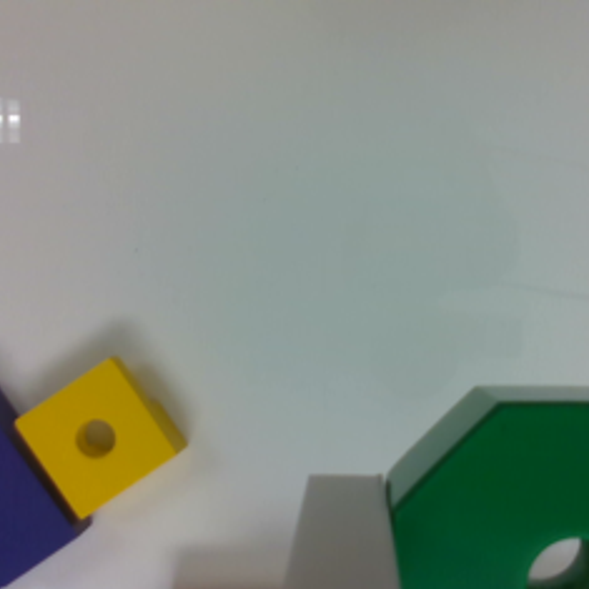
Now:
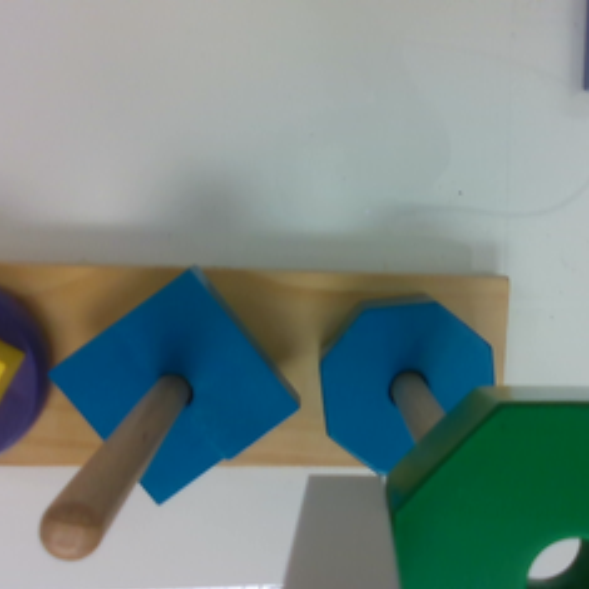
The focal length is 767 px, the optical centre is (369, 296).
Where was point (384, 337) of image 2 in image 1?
out of view
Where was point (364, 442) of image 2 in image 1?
out of view
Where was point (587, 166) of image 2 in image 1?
out of view
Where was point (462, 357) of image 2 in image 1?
out of view
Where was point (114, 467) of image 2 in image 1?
out of view
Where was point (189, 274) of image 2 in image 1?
out of view
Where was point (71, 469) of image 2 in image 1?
out of view
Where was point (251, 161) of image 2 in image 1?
hidden
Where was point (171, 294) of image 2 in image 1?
out of view
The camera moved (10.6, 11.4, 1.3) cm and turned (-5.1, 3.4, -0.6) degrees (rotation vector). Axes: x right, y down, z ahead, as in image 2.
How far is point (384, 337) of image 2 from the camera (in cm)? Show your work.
In image 1: out of view, so can't triangulate
Depth ≈ 30.2 cm
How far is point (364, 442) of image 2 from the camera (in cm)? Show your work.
In image 1: out of view, so can't triangulate
Depth ≈ 30.7 cm
